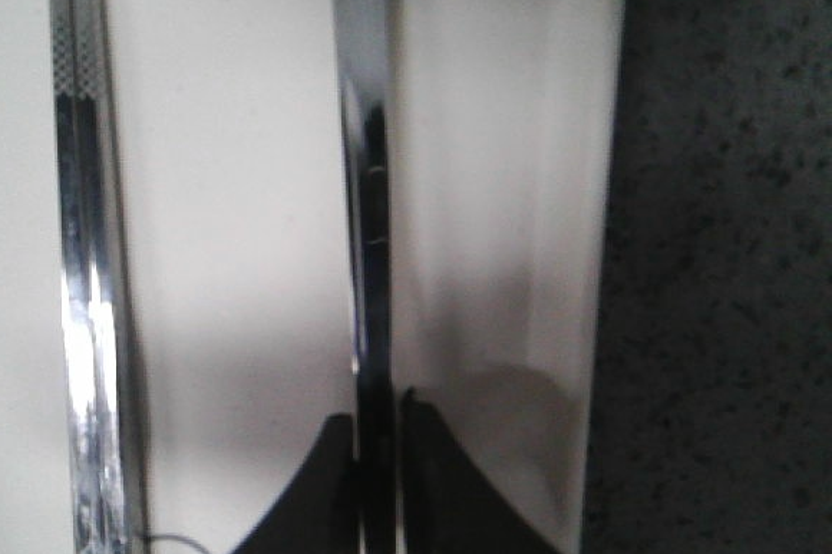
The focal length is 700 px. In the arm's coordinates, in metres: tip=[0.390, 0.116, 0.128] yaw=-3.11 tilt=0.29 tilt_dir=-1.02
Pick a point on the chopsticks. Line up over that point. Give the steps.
Chopsticks: at (88, 259)
Going straight down, the gripper lands at: (386, 463)
Offset right in the picture ≈ -0.055 m
Offset up in the picture ≈ 0.034 m
Picture right, in the arm's axes = (cos(yaw), sin(yaw)) = (cos(-3.11), sin(-3.11)) = (-1.000, -0.032)
Picture up, in the arm's axes = (-sin(yaw), cos(yaw)) = (0.032, -1.000)
Move = offset right * picture right + offset up * picture up = -0.055 * (-1.000, -0.032) + 0.034 * (0.032, -1.000) = (0.056, -0.032) m
New position = tip + move = (0.390, 0.116) + (0.056, -0.032) = (0.446, 0.084) m
Length of the move = sqrt(0.056^2 + (-0.032)^2) = 0.064 m
Lined up before moving (within 0.02 m)? 0.064 >= 0.02, so no
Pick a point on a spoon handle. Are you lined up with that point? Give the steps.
Spoon handle: at (362, 85)
Going straight down, the gripper lands at: (386, 463)
Offset right in the picture ≈ -0.004 m
Offset up in the picture ≈ 0.062 m
Picture right, in the arm's axes = (cos(yaw), sin(yaw)) = (cos(-3.11), sin(-3.11)) = (-1.000, -0.032)
Picture up, in the arm's axes = (-sin(yaw), cos(yaw)) = (0.032, -1.000)
Move = offset right * picture right + offset up * picture up = -0.004 * (-1.000, -0.032) + 0.062 * (0.032, -1.000) = (0.006, -0.062) m
New position = tip + move = (0.390, 0.116) + (0.006, -0.062) = (0.396, 0.054) m
Length of the move = sqrt(0.006^2 + (-0.062)^2) = 0.062 m
Lined up (within 0.02 m)? 0.062 >= 0.02, so no
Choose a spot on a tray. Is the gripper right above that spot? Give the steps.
Tray: at (246, 228)
Going straight down, the gripper lands at: (386, 463)
Offset right in the picture ≈ -0.026 m
Offset up in the picture ≈ 0.039 m
Picture right, in the arm's axes = (cos(yaw), sin(yaw)) = (cos(-3.11), sin(-3.11)) = (-1.000, -0.032)
Picture up, in the arm's axes = (-sin(yaw), cos(yaw)) = (0.032, -1.000)
Move = offset right * picture right + offset up * picture up = -0.026 * (-1.000, -0.032) + 0.039 * (0.032, -1.000) = (0.027, -0.038) m
New position = tip + move = (0.390, 0.116) + (0.027, -0.038) = (0.417, 0.078) m
Length of the move = sqrt(0.027^2 + (-0.038)^2) = 0.047 m
Lined up (within 0.02 m)? 0.047 >= 0.02, so no
